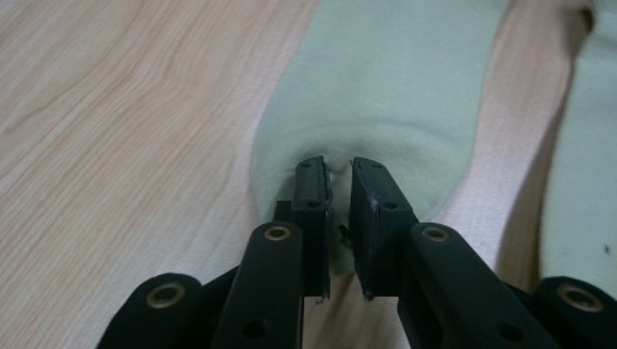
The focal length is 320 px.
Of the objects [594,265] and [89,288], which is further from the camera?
[89,288]

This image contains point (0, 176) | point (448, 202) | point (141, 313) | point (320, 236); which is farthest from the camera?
point (0, 176)

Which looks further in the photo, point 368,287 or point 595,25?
point 595,25

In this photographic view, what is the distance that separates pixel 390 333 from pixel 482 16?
0.445 ft

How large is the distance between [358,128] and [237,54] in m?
0.073

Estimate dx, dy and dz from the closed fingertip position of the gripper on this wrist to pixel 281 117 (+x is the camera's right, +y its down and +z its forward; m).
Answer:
(-0.019, -0.028, 0.000)

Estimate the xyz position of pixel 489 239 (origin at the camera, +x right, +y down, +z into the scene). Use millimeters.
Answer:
(61, 22, 105)

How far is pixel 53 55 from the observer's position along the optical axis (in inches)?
5.92

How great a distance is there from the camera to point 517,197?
0.358 feet

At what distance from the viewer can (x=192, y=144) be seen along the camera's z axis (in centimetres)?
12.7

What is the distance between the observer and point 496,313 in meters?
0.050

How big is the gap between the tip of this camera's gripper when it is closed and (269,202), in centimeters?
2.6

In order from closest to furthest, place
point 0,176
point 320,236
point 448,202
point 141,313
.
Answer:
1. point 141,313
2. point 320,236
3. point 448,202
4. point 0,176

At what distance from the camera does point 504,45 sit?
0.432ft

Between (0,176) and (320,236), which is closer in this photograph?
(320,236)

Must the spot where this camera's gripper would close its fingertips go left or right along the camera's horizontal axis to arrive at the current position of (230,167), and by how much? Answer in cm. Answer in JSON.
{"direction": "left", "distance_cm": 4.0}

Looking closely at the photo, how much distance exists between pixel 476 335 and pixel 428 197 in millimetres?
53

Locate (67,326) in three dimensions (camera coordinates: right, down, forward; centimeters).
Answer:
(-8.1, 5.1, 10.6)

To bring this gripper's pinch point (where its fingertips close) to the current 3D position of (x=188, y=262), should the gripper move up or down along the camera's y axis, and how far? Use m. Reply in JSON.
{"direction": "down", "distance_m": 0.023}

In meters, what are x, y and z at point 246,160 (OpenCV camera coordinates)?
(-0.024, -0.005, 0.121)

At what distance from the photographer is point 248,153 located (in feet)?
0.402

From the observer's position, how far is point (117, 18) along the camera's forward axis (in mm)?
156

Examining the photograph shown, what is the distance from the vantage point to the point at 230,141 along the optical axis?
0.126 metres

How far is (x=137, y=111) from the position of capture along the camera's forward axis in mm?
134

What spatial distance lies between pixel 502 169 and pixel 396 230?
65 mm

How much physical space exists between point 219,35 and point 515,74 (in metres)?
0.129

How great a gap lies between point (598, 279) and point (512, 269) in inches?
0.84
